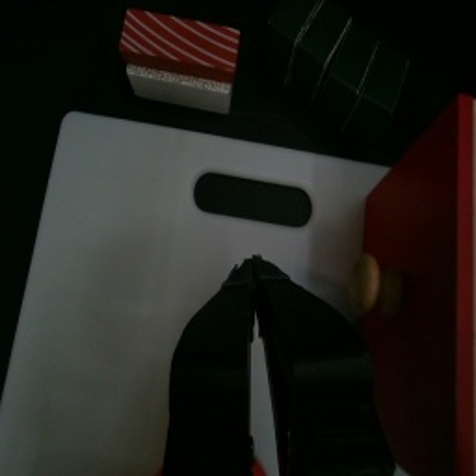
### The red-and-white toy at (183, 54) and the white board at (132, 244): distance?
10.5 centimetres.

### I want to know how far the white board is from the camera.
20.1 centimetres.

### What size is the red-and-white toy along its longest edge?
8.1 centimetres.

### How far off is the red-and-white toy from whoever took this picture?
20.3 centimetres.

